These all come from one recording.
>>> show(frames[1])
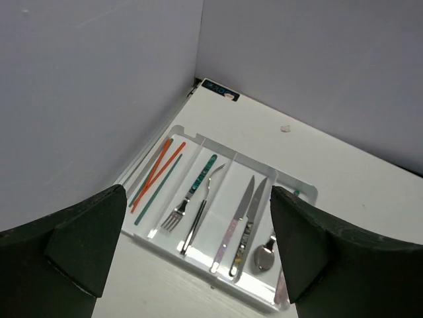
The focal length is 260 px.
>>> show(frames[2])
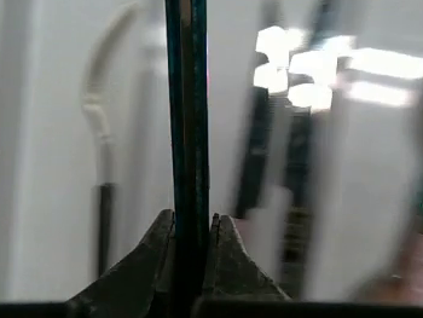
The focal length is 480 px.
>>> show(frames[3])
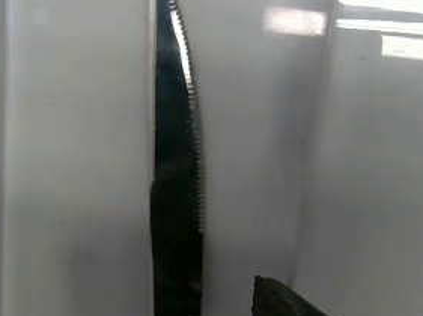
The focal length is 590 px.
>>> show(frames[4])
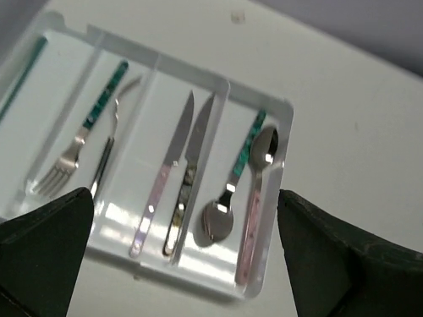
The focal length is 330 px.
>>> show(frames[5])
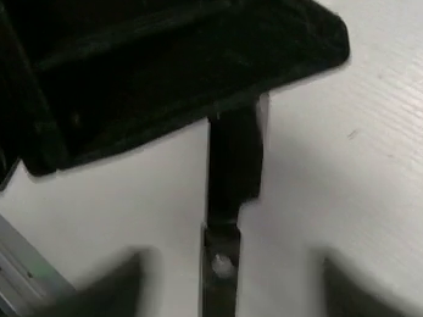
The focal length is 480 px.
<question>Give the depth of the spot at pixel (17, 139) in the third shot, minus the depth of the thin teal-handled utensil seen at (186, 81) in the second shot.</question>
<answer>3 in.</answer>
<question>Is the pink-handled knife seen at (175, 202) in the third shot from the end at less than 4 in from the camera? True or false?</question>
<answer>False.</answer>
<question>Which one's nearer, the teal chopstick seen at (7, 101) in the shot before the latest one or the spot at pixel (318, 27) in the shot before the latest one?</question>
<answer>The teal chopstick seen at (7, 101) in the shot before the latest one.</answer>
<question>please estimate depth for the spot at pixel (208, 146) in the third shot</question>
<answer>7 in.</answer>
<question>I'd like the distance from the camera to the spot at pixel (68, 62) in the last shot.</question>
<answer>4 in.</answer>
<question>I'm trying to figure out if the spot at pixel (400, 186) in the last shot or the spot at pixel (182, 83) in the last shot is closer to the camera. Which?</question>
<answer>The spot at pixel (182, 83) in the last shot.</answer>
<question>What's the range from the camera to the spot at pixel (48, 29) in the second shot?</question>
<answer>11 in.</answer>
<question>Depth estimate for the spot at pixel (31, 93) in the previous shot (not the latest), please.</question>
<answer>16 in.</answer>
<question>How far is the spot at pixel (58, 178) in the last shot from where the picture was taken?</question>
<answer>15 in.</answer>
